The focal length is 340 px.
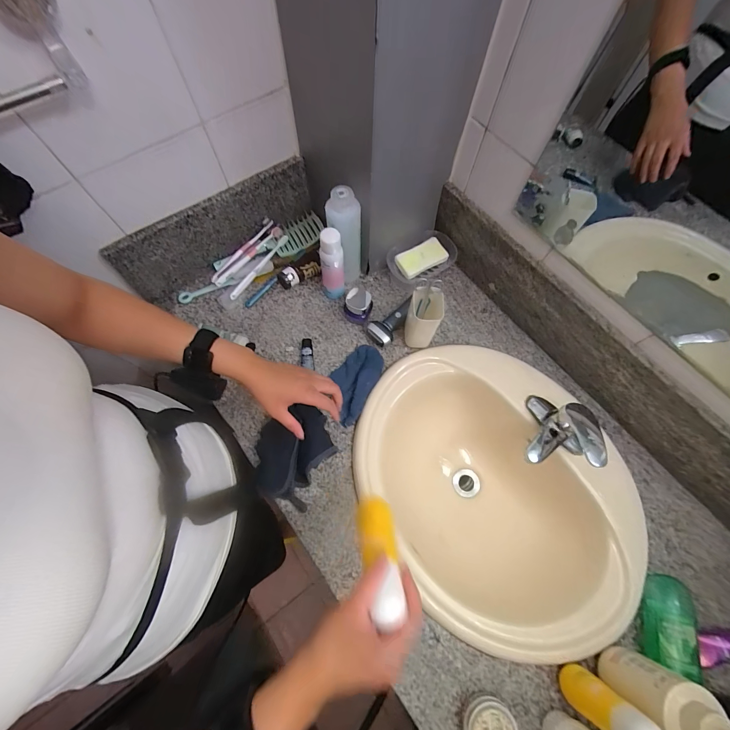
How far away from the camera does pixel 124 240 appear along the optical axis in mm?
572

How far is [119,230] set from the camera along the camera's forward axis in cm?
55.9

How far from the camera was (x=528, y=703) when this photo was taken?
48.3cm

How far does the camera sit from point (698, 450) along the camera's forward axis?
537mm

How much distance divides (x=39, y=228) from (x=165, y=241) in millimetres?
166

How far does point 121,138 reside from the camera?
48.8 centimetres

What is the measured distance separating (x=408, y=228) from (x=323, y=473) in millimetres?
525

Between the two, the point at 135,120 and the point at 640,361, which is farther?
the point at 640,361

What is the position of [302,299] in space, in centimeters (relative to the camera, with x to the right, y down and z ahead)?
(-13.3, -14.0, 71.9)

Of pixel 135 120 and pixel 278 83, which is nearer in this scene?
pixel 135 120

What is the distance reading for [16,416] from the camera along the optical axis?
8.16 inches

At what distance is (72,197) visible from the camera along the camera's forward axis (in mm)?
489

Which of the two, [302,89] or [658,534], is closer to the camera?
[658,534]

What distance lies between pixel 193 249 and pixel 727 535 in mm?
1089

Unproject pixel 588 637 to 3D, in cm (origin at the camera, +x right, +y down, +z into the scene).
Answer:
(33.3, 40.7, 50.1)

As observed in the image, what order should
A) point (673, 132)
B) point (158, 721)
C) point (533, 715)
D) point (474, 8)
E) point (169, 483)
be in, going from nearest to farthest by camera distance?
1. point (169, 483)
2. point (474, 8)
3. point (533, 715)
4. point (158, 721)
5. point (673, 132)

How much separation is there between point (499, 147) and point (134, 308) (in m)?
0.583

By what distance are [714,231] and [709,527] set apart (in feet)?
2.229

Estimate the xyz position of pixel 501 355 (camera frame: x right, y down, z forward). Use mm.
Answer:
(273, -19, 673)

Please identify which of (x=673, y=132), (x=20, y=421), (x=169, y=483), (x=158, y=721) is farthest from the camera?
(x=673, y=132)

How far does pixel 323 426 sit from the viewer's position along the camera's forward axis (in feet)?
1.989

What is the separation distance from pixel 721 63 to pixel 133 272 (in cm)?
125.3

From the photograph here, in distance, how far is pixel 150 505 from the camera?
326 millimetres
